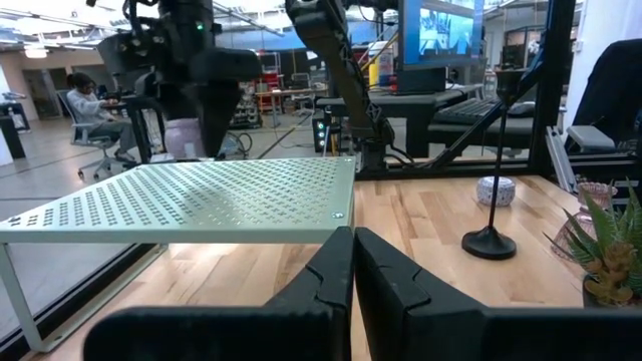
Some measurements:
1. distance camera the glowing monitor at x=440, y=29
About 95.6 cm
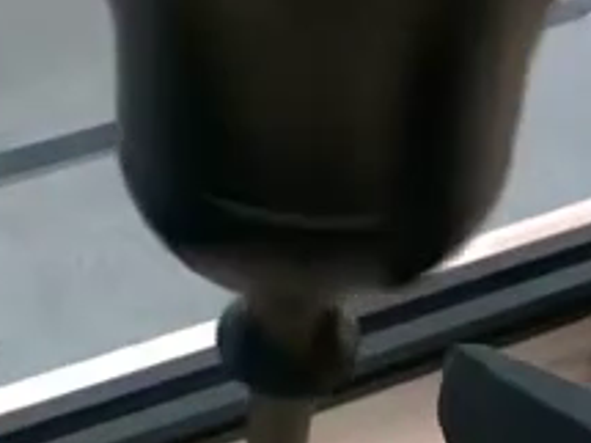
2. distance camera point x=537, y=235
About 28.6 cm
